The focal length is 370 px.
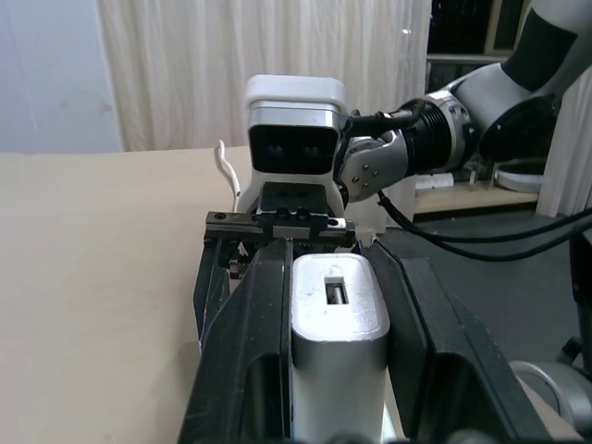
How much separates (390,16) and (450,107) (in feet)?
4.842

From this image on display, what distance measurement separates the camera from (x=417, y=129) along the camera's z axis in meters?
0.281

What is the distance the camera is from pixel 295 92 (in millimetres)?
157

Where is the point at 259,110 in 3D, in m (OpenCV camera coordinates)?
(-0.015, -0.049, 0.157)

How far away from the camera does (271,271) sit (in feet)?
0.261

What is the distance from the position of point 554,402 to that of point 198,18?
4.916ft

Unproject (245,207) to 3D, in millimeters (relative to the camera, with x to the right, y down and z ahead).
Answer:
(-29, -9, 216)

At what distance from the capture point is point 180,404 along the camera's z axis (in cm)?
16.1

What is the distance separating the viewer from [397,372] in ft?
0.248

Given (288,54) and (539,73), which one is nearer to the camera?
(539,73)

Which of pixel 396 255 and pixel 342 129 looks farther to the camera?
pixel 342 129

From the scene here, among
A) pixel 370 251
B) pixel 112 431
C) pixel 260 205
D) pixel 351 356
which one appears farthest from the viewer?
pixel 260 205

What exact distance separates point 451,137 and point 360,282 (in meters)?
0.235

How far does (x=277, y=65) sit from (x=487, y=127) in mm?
1353

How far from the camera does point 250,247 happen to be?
19.0cm

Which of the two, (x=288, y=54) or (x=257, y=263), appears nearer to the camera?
(x=257, y=263)

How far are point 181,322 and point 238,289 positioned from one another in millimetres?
153

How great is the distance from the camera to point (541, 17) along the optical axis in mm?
241

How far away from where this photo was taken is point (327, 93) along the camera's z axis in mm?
158

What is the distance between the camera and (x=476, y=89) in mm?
284

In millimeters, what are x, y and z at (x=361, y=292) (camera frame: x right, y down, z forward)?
(15, 16, 86)

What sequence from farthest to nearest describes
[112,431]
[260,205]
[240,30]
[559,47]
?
1. [240,30]
2. [559,47]
3. [260,205]
4. [112,431]

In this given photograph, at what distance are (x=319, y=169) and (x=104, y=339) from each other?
0.149m
